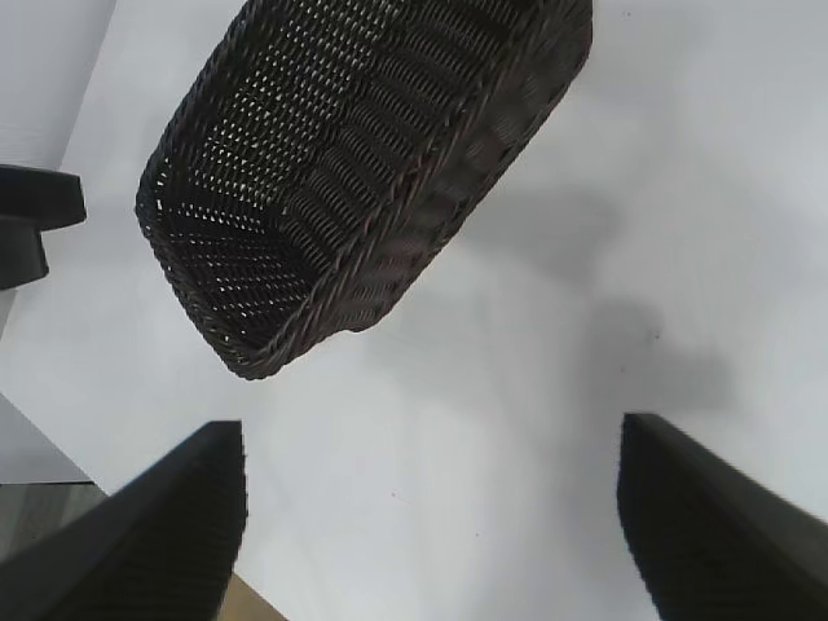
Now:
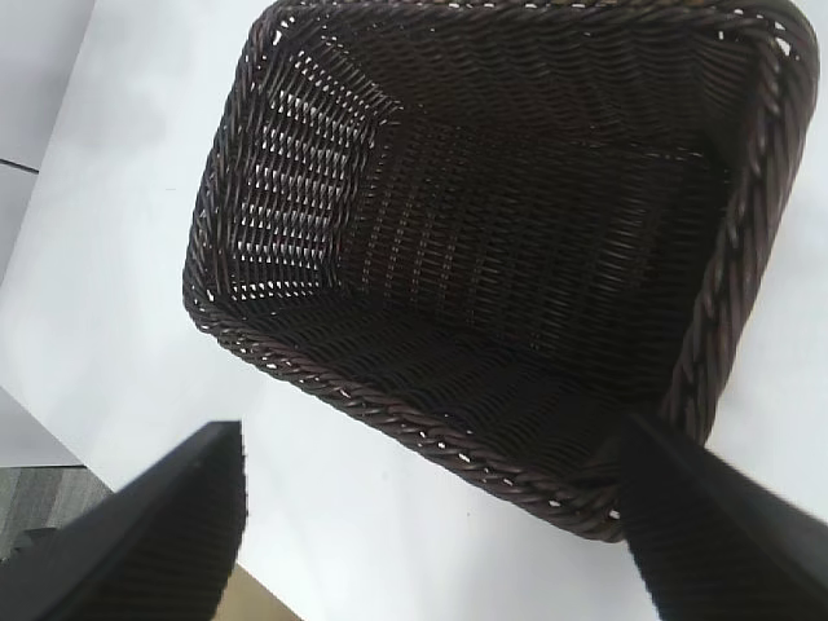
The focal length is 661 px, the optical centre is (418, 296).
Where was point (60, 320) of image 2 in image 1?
[69, 337]
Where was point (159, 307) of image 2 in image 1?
[168, 324]
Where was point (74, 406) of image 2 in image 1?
[82, 423]
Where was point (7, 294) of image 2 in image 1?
[17, 311]
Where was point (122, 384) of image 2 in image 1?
[130, 401]
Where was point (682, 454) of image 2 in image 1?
on the gripper
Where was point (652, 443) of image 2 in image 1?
on the gripper
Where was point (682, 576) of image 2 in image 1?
on the gripper
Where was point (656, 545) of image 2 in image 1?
on the gripper
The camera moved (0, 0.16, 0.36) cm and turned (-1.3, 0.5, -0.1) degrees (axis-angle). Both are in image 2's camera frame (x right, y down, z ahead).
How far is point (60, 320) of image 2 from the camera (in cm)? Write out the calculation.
Same point in image 1: (69, 337)
Lens distortion: small
Without the rotation = (69, 337) rotated by (1.3, -0.5, 0.1) degrees = (62, 322)
Disparity in x = 62 − 60 = 2 px, too small to triangulate
Estimated depth ≈ 59.9 cm
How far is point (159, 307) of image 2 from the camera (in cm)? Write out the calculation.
Same point in image 1: (168, 324)
Lens distortion: small
Without the rotation = (168, 324) rotated by (1.3, -0.5, 0.1) degrees = (162, 309)
Disparity in x = 162 − 159 = 3 px, too small to triangulate
Estimated depth ≈ 52.8 cm
